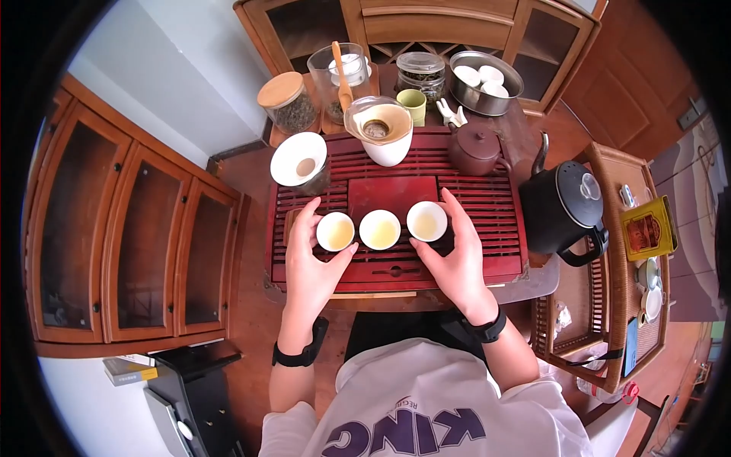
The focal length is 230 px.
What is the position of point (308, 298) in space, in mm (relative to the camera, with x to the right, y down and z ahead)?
(-83, 63, 273)

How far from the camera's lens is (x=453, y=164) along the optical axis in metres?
0.339

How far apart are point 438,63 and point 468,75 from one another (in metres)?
0.102

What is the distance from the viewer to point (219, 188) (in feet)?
3.048

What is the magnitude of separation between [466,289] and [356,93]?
1.488 feet

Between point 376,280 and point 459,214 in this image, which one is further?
point 376,280

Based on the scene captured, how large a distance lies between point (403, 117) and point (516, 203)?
0.733 feet

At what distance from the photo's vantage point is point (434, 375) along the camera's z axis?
310mm

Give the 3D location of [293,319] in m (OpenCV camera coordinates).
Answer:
(-0.104, 0.093, 0.273)

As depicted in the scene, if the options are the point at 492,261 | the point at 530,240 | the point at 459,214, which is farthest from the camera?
the point at 530,240

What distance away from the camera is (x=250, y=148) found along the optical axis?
1164mm

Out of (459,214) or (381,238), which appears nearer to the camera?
(459,214)

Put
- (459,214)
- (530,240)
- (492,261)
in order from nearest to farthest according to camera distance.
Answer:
(459,214) < (492,261) < (530,240)

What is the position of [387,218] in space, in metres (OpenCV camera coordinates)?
(0.016, -0.039, 0.328)

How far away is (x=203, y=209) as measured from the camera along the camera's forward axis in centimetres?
134.1

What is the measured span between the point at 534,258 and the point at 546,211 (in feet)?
0.291

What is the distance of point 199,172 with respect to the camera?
78.4 cm

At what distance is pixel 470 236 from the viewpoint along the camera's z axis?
264mm

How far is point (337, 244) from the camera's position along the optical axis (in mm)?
308

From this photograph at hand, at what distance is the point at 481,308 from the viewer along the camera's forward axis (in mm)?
269

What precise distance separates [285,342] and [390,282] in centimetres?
16.9

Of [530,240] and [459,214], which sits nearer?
[459,214]

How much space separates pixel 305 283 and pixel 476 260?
0.680 feet
